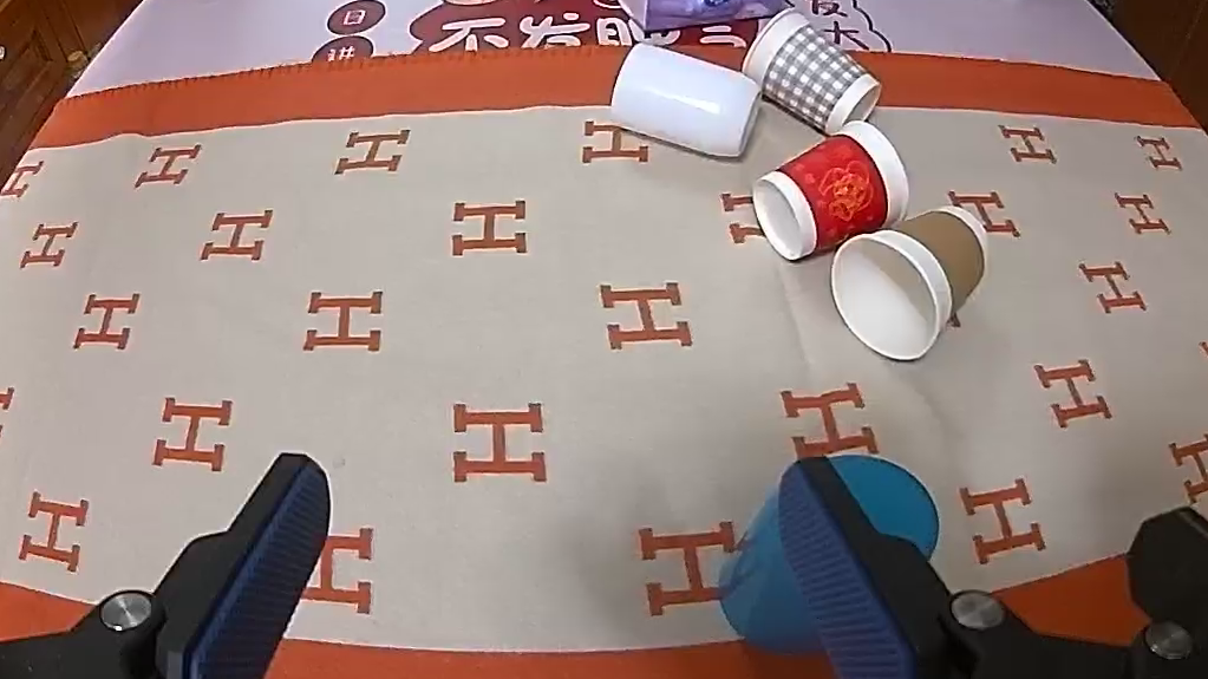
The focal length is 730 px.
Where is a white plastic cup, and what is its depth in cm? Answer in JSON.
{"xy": [697, 105], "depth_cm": 50.2}
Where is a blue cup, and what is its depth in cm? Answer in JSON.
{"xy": [763, 601], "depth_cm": 28.5}
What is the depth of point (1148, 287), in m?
0.438
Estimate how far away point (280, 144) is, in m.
0.559
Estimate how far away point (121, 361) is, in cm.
42.5
